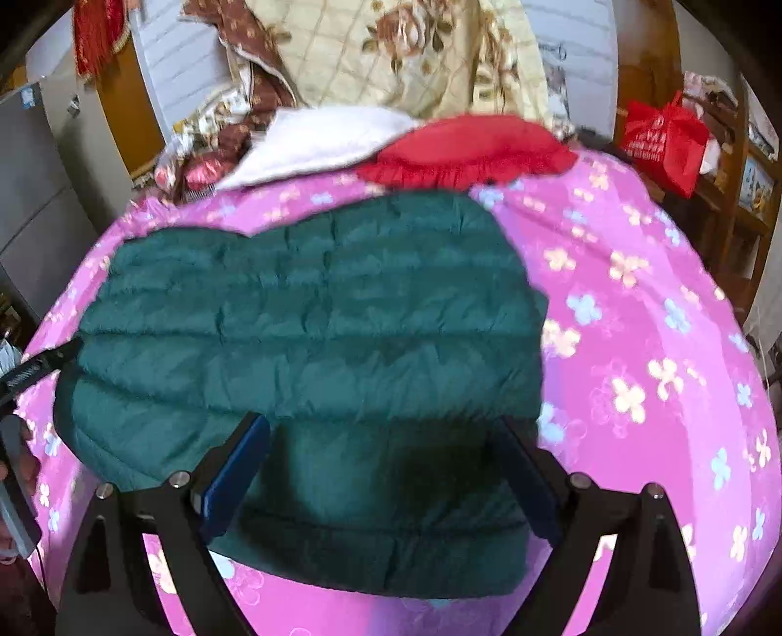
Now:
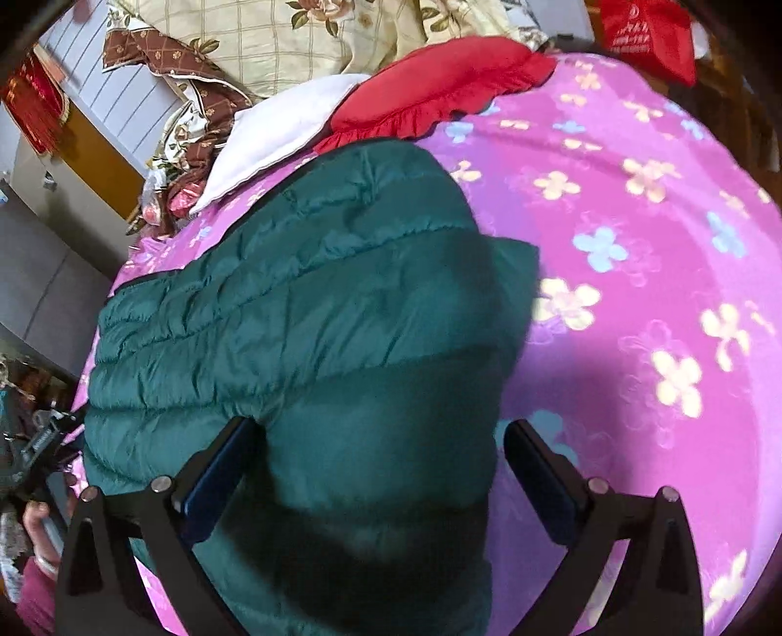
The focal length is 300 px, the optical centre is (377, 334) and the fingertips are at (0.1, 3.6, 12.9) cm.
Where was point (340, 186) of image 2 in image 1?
[423, 222]
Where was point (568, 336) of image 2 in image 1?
[557, 359]
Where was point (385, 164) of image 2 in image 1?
[471, 214]
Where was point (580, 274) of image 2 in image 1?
[568, 322]
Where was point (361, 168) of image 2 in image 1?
[454, 211]
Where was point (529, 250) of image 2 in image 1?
[545, 301]
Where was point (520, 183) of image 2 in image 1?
[533, 252]
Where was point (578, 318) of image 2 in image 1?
[565, 349]
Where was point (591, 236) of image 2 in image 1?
[578, 300]
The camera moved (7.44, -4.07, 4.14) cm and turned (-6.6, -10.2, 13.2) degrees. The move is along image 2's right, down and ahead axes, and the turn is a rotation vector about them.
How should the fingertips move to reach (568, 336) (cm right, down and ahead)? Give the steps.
Same point in image 1: (557, 359)
Lens distortion: too large to triangulate
Depth ~ 13.7 cm
Right of the camera ~ 10.2 cm
Down from the camera ~ 0.1 cm
Offset = (right, down, depth) - fingertips = (10.2, 0.1, 13.7) - (0.1, 3.6, 12.9) = (10.1, -3.5, 0.8) cm
Would the fingertips close on that exact spot? no
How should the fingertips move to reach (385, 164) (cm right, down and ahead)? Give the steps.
Same point in image 1: (471, 214)
Lens distortion: too large to triangulate
Depth ~ 13.7 cm
Right of the camera ~ 0.4 cm
Down from the camera ~ -8.8 cm
Offset = (right, down, depth) - fingertips = (0.4, -8.8, 13.7) - (0.1, 3.6, 12.9) = (0.3, -12.4, 0.8) cm
Would the fingertips close on that exact spot? no
